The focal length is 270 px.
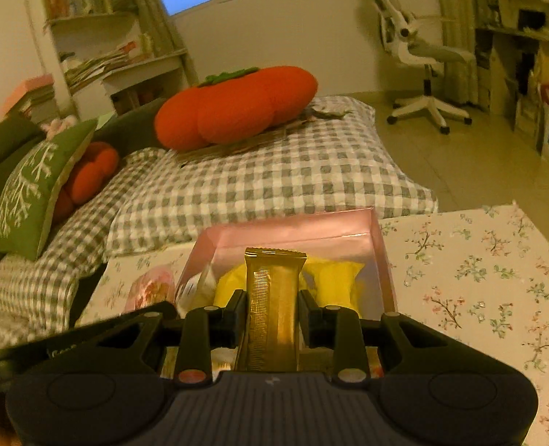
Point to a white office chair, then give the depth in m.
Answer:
(427, 87), 1.346 m

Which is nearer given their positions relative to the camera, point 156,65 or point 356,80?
point 156,65

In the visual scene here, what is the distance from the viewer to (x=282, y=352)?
0.117 metres

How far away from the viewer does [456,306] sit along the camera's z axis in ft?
0.806

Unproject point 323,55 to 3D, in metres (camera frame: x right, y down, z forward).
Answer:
(0.368, -1.268, 1.745)

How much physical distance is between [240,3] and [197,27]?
1.274 ft

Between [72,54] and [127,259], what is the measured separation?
4.505 feet

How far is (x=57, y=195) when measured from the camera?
475mm

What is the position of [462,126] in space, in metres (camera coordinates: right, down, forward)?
(1.196, -0.625, 1.343)

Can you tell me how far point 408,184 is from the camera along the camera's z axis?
387 mm

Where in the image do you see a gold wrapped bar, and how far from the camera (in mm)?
[274, 300], 126 mm

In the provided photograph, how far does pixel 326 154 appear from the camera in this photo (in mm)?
432

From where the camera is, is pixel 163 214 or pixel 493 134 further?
pixel 493 134

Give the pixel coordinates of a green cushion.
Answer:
(37, 183)

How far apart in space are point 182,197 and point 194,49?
76.68 inches

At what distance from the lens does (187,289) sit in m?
0.291

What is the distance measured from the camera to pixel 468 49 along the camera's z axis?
1.268 meters

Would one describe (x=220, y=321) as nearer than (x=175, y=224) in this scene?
Yes

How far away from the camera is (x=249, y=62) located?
1832 millimetres

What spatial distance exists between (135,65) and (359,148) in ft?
4.364
